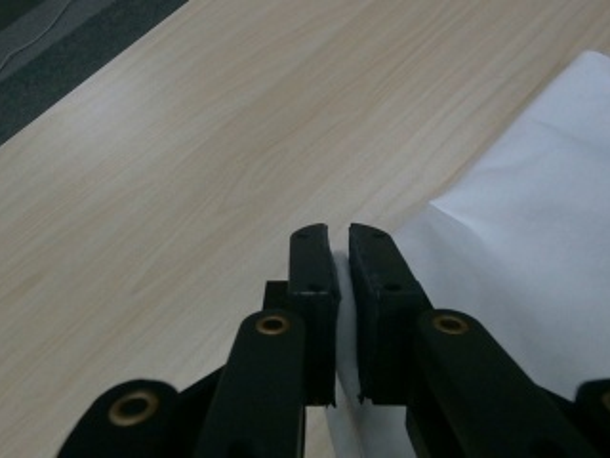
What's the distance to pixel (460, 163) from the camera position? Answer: roughly 26.1 cm
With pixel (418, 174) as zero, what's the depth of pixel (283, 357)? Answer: roughly -19.9 cm
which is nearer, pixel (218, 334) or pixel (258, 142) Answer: pixel (218, 334)
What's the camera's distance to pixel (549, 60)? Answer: roughly 28.2 cm
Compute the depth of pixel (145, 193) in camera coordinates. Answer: roughly 28.0 cm
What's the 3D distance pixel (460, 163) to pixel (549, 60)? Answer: roughly 10.4 cm
